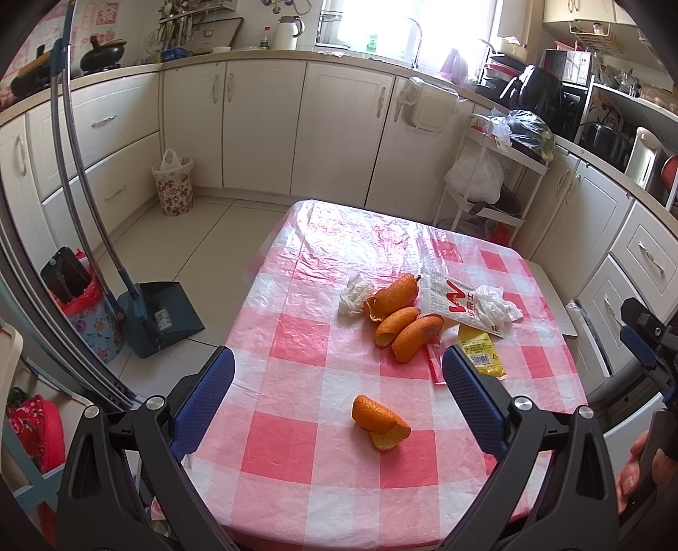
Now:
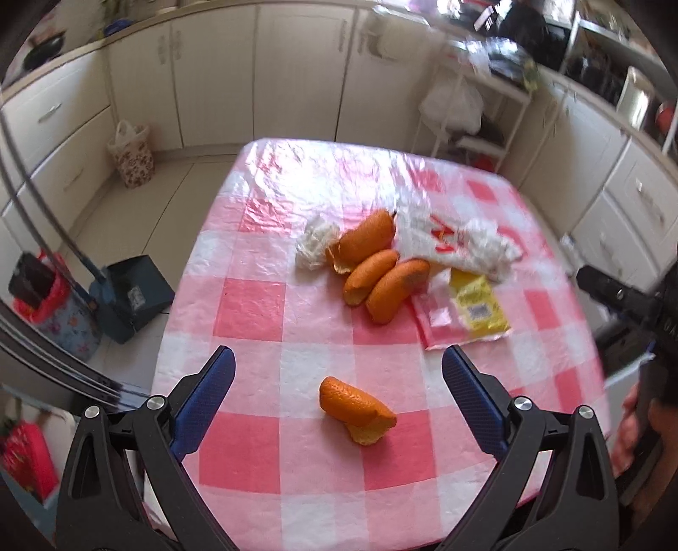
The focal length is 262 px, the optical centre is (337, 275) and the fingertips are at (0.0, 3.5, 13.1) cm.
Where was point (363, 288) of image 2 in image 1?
[390, 334]
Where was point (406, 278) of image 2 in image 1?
[424, 329]
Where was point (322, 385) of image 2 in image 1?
[355, 399]
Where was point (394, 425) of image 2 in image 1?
[407, 436]
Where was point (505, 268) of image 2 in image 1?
[507, 327]
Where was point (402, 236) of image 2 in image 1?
[423, 297]
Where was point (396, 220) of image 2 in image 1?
[420, 283]
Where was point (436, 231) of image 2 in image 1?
[451, 294]
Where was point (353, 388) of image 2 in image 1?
[379, 404]
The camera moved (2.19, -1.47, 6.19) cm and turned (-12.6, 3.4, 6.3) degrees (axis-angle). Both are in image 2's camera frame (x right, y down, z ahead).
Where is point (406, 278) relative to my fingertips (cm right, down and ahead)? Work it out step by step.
In image 1: (424, 329)
Lens distortion: too large to triangulate
Depth by eye ~ 21.7 cm
Right of the camera ~ 5.9 cm
Down from the camera ~ 0.3 cm
Offset = (right, down, depth) - fingertips = (5.9, 0.3, 21.7) - (0.0, 3.5, 13.1) = (5.9, -3.2, 8.6) cm
Would the fingertips close on that exact spot? no
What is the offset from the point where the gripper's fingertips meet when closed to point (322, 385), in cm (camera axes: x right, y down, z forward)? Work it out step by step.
In image 1: (355, 399)
Lens distortion: too large to triangulate
Depth by eye ~ 16.0 cm
Right of the camera ~ -1.0 cm
Down from the camera ~ 7.1 cm
Offset = (right, down, depth) - fingertips = (-1.0, 7.1, 16.0) - (0.0, 3.5, 13.1) = (-1.0, 3.6, 2.9) cm
Would the fingertips close on that exact spot? no
